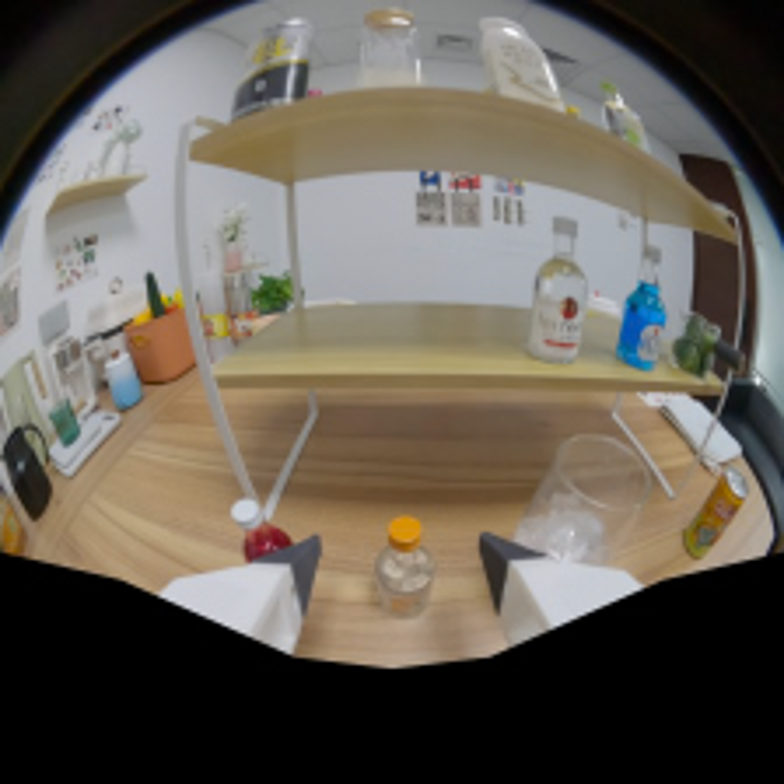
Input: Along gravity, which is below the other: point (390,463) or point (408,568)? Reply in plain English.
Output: Point (390,463) is lower.
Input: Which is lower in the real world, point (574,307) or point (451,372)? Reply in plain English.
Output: It's point (451,372).
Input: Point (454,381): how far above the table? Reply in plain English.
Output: It's 154 mm up.
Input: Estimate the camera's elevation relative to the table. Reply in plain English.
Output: It's 234 mm up.
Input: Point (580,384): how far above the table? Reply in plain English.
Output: It's 154 mm up.
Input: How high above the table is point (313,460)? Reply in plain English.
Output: It's 0 mm up.
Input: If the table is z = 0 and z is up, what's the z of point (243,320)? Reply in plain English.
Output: It's 96 mm up.
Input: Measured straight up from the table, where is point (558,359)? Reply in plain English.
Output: It's 163 mm up.
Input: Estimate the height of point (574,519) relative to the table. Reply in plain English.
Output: Its height is 124 mm.
